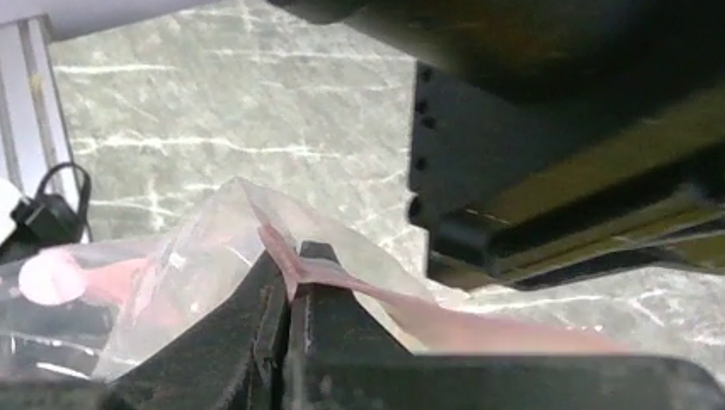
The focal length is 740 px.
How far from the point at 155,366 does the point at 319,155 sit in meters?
0.518

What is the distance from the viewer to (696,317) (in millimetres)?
548

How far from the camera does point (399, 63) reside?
65.1 cm

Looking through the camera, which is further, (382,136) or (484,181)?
(382,136)

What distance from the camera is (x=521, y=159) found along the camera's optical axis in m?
0.107

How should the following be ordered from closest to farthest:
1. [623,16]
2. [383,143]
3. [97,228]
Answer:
1. [623,16]
2. [97,228]
3. [383,143]

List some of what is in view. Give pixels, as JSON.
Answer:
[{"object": "zipper", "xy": [409, 310]}]

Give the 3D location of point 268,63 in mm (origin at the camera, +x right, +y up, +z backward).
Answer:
(-84, 125, -642)

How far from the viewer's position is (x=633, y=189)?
110mm

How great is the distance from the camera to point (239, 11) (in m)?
0.671

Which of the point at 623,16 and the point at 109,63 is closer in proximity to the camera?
the point at 623,16

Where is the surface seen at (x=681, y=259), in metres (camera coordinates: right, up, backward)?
(0.072, -0.012, -0.171)

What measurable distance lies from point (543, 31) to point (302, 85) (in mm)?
554

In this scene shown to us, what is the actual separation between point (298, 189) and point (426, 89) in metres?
0.451

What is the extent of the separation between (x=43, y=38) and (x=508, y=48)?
0.639 metres

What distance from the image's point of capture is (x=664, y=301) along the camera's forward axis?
553mm

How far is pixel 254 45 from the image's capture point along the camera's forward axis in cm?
65.2

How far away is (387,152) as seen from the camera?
23.76 inches
